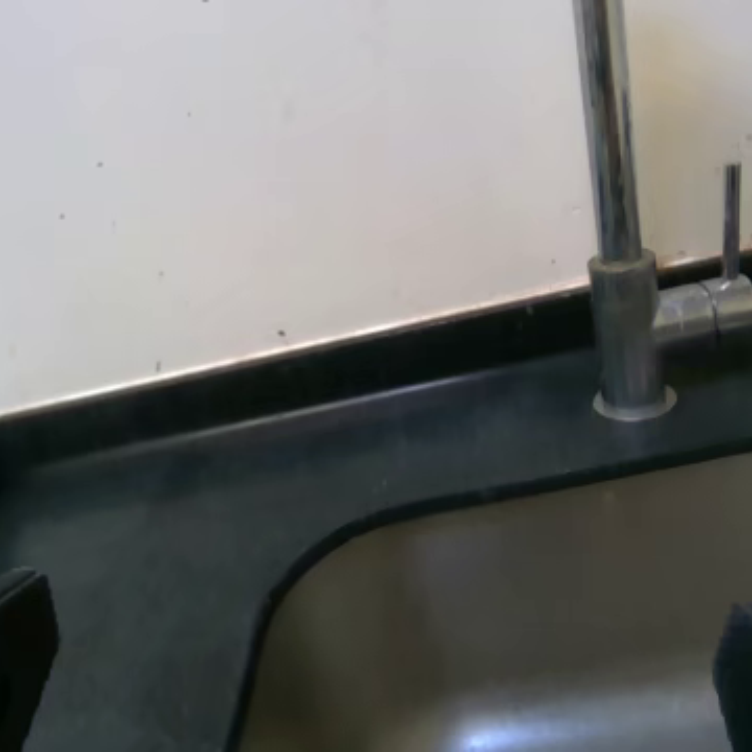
Looking down the gripper's axis, the fingertips are behind the faucet at 646,320 by 308 mm.
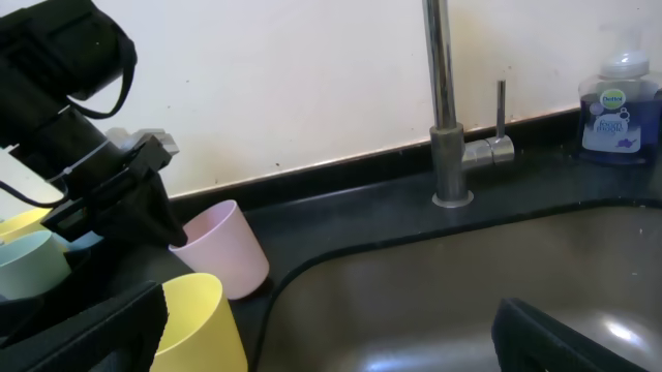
Looking down the gripper's axis, the fingertips are behind the faucet at 458,156 by 308 mm.
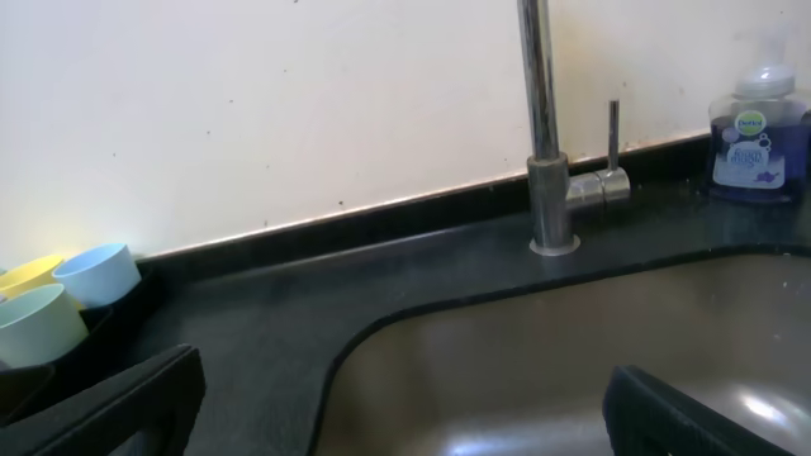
Looking down the gripper's axis, the fingertips are behind the faucet at 561,195 by 308 mm.
